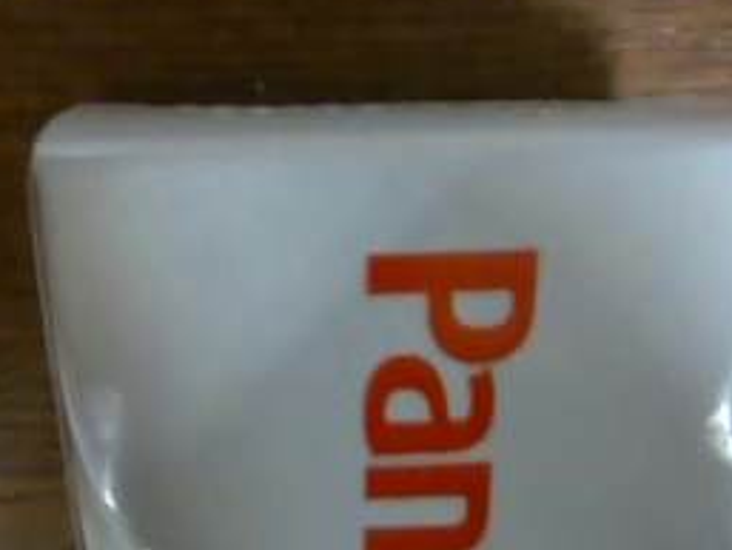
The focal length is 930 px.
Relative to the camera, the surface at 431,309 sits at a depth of 61 millimetres.
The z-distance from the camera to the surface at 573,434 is 64 millimetres.
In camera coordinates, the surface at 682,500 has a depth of 66 millimetres.
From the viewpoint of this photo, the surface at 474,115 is 64 millimetres away.
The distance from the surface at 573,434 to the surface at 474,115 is 22 millimetres.
